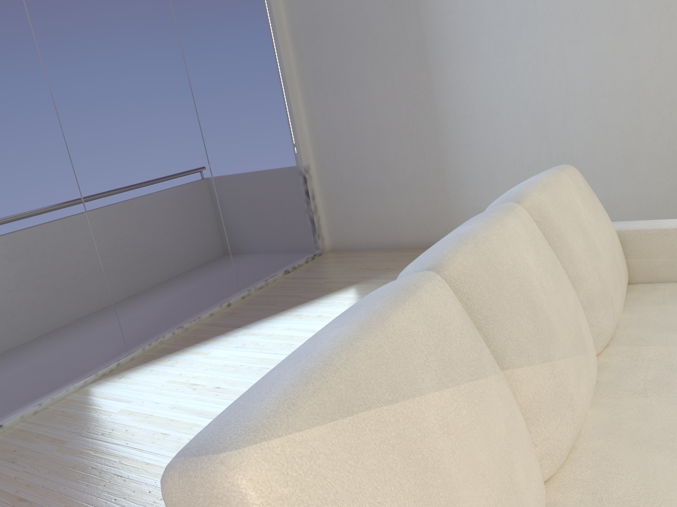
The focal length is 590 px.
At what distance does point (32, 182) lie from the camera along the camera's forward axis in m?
2.96

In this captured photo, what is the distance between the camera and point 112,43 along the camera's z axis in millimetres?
3373

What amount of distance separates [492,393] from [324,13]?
403 cm

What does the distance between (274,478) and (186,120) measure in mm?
3490

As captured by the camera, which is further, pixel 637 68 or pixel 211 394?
pixel 637 68

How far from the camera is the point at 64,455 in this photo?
2.45 m

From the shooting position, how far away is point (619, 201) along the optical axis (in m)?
3.77

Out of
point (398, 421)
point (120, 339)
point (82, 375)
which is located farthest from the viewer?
point (120, 339)

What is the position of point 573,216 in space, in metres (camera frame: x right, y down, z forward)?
(0.70, -0.11, 1.75)

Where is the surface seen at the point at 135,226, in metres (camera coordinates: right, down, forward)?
(-1.20, -0.16, 3.48)

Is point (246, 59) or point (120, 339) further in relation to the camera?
point (246, 59)

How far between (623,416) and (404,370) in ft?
2.47

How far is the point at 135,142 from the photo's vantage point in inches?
137

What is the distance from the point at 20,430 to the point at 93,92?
5.93ft

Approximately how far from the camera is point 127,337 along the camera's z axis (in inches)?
134

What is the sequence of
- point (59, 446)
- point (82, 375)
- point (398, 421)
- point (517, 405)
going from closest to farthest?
point (398, 421), point (517, 405), point (59, 446), point (82, 375)

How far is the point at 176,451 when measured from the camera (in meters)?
2.31

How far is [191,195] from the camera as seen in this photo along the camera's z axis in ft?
12.6

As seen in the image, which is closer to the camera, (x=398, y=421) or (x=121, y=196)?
(x=398, y=421)

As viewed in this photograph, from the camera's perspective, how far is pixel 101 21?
3316 millimetres

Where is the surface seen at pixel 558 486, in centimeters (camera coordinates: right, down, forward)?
(44, 47, 118)

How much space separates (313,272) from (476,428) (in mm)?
3598

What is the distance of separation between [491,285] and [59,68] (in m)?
2.81
